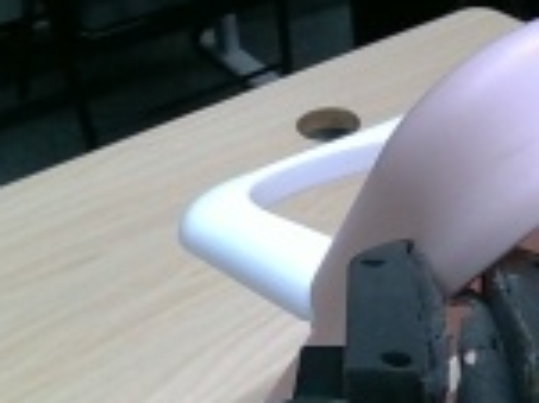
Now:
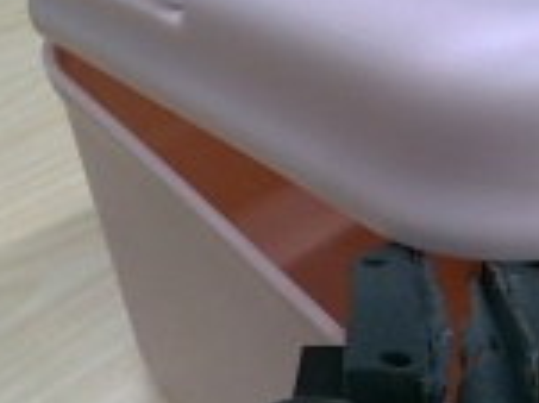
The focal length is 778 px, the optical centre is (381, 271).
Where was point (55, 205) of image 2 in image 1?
out of view
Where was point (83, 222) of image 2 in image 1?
out of view
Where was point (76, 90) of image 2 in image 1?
out of view
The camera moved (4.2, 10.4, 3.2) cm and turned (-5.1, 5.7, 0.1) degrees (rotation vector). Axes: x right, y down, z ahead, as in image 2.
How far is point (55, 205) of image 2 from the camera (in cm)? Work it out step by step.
In image 1: out of view, so can't triangulate
Estimated depth ≈ 32.7 cm
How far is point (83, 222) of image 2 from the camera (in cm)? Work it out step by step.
In image 1: out of view, so can't triangulate
Estimated depth ≈ 32.0 cm
